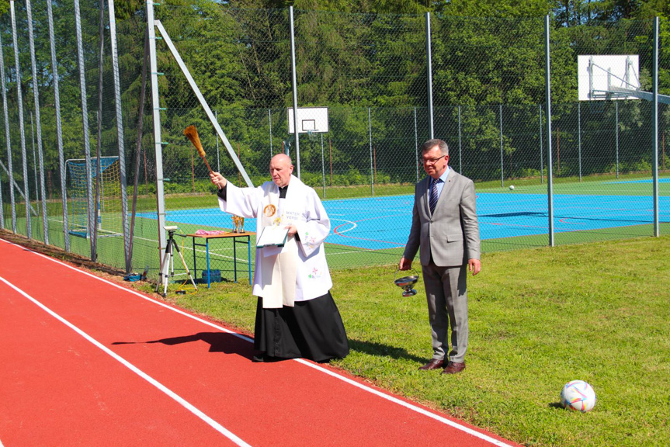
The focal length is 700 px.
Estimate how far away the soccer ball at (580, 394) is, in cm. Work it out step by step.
Opposite edges: (560, 395), (596, 395)
Real size ~ 25.5 cm
Size in pixels = 596 - 560 = 36 px
Depth = focal length * real size / size in pixels = 700 * 25.5 / 36 = 495.8 cm
